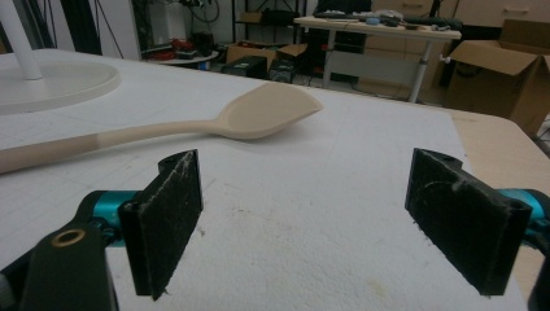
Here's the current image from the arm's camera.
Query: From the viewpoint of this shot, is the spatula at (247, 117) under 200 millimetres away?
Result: no
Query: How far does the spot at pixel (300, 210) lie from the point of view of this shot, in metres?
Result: roughly 0.193 metres
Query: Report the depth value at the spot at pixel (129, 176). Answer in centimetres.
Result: roughly 21.8 centimetres
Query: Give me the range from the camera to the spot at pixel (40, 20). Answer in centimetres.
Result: roughly 110.2 centimetres
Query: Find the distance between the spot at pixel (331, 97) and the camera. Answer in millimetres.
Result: roughly 398 millimetres
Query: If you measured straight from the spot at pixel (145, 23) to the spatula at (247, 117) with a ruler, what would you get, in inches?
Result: roughly 116.8 inches
